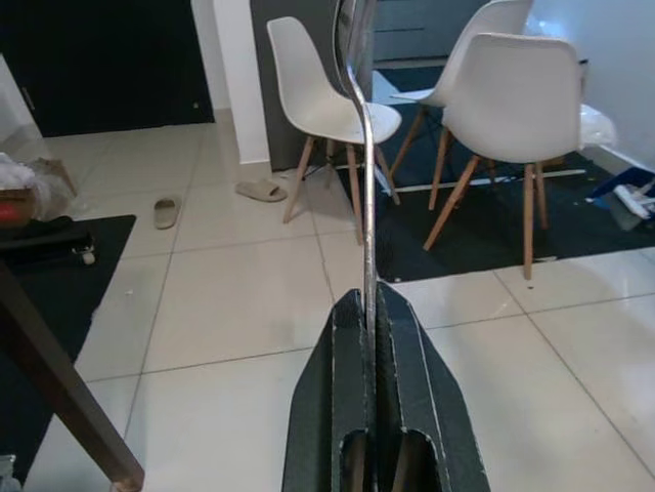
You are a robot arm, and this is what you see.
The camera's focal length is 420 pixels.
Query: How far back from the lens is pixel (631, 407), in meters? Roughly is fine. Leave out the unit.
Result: 0.93
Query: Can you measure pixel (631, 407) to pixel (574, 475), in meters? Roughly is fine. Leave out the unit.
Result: 0.23
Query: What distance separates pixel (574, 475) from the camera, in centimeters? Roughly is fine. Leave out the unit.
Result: 82
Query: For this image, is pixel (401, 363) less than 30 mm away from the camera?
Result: no
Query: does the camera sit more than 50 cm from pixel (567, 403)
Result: yes
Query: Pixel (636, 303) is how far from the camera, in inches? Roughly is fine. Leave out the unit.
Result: 46
